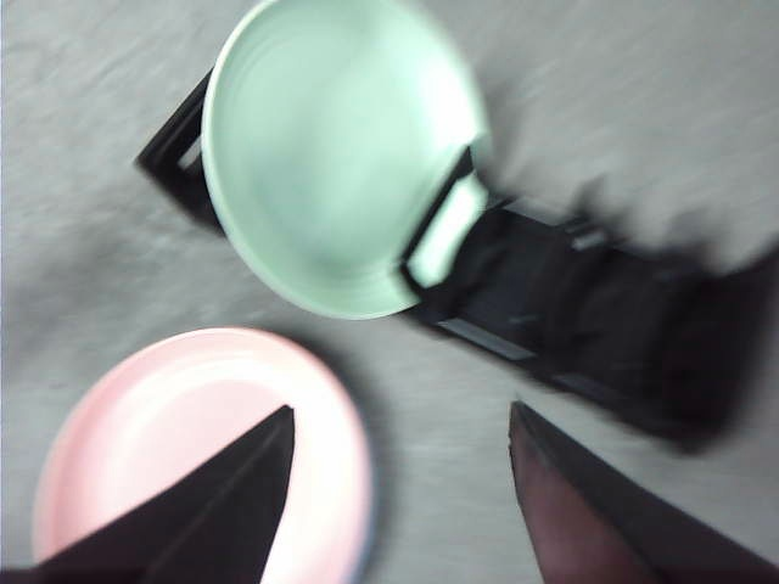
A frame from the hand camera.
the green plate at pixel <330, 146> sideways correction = left 44 mm
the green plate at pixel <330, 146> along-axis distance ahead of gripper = 254 mm
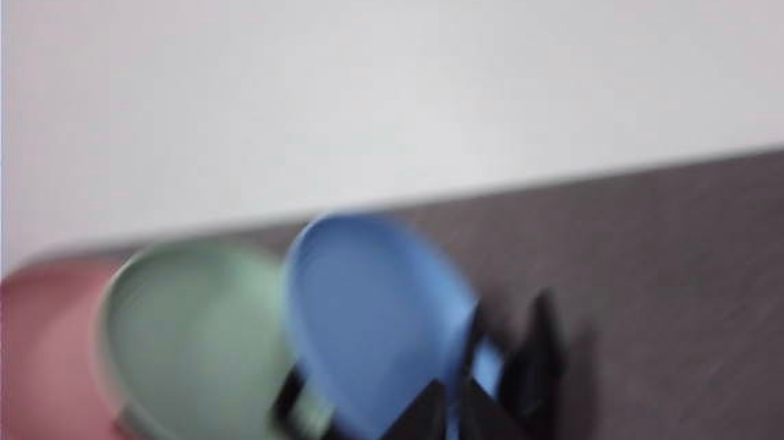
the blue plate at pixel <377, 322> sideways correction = left 52 mm
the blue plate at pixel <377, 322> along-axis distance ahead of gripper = 288 mm
